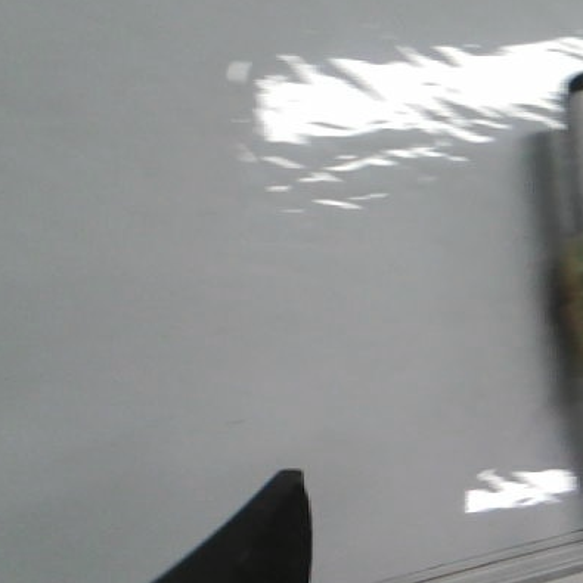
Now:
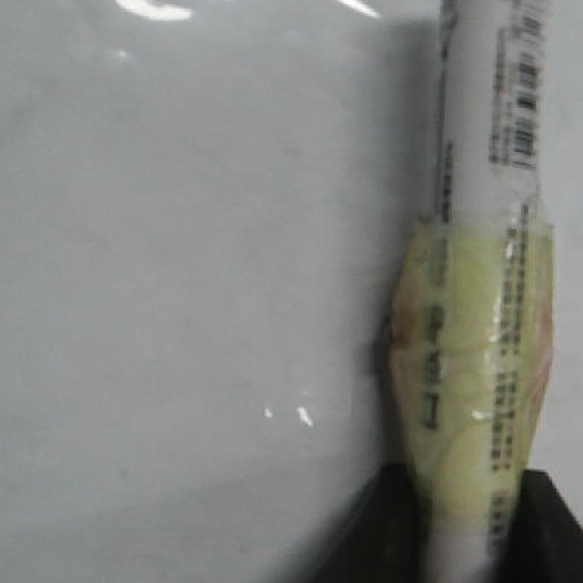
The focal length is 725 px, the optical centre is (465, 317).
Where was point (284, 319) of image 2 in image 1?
[518, 285]
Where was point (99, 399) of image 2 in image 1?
[436, 321]
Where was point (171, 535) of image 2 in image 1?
[468, 391]
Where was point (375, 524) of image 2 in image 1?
on the gripper
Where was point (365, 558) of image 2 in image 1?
on the gripper
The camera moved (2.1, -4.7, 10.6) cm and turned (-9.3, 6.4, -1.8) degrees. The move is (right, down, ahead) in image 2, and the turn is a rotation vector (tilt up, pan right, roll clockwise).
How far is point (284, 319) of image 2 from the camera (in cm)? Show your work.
Same point in image 1: (518, 285)
Lens distortion: small
Without the rotation = (518, 285) rotated by (9.3, -6.4, 1.8) degrees = (440, 166)
Shift in x = 440 − 284 = 156 px
Pixels from centre = 440 − 465 = -25 px
Depth = (focal length × move right − pixels from centre × move ahead) / shift = (725 × 2.1 − (-25) × 10.6) / 156 = (1522.5 − (-265)) / 156 = 1787.5 / 156 = 11.5 cm
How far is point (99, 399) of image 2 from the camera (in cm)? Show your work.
Same point in image 1: (436, 321)
Lens distortion: small
Without the rotation = (436, 321) rotated by (9.3, -6.4, 1.8) degrees = (355, 199)
Shift in x = 355 − 99 = 256 px
Pixels from centre = 355 − 465 = -110 px
Depth = (focal length × move right − pixels from centre × move ahead) / shift = (725 × 2.1 − (-110) × 10.6) / 256 = (1522.5 − (-1166)) / 256 = 2688.5 / 256 = 10.5 cm
